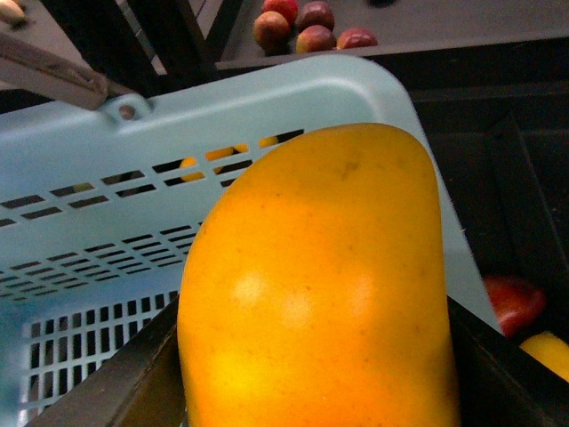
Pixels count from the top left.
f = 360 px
Where along the depth axis is the mango at (312, 268), counting from the camera? Answer in millimeters. Tell me briefly.
Answer: 64 mm or so.
What is the true 3D distance from the spot at pixel (60, 169) to the spot at pixel (283, 197)? Answer in millimeters. Tell me briefly.
Answer: They're about 155 mm apart.
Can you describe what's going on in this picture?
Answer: A big, smooth orange-yellow object fills the middle of the view, in front of a pale blue slotted plastic basket. Several reddish round items sit on a surface at the top, and a red item and a yellow one lie at the lower right. The surroundings are mostly dark grey and brown.
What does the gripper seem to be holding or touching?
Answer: It seems to be holding a large, rounded orange-yellow object right in front of the camera, though the contact itself is hard to see.
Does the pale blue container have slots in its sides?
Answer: Yes, its sides have rows of narrow slots.
